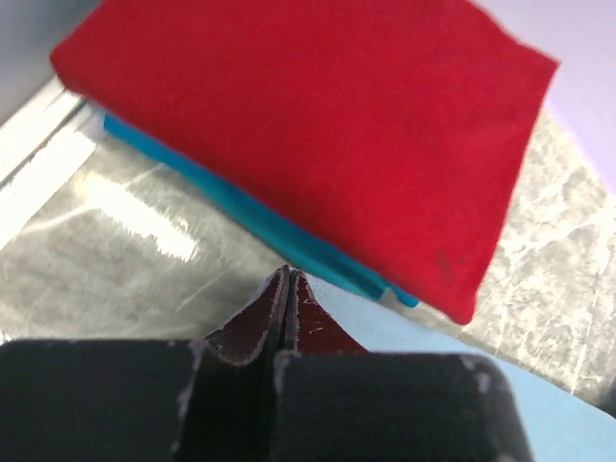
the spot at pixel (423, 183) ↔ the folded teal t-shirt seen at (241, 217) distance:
11 centimetres.
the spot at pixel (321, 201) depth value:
18 centimetres.
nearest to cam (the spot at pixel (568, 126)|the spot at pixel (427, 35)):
The spot at pixel (427, 35).
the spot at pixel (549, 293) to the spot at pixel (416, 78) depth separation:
16 centimetres.
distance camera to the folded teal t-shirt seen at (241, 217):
23 centimetres.
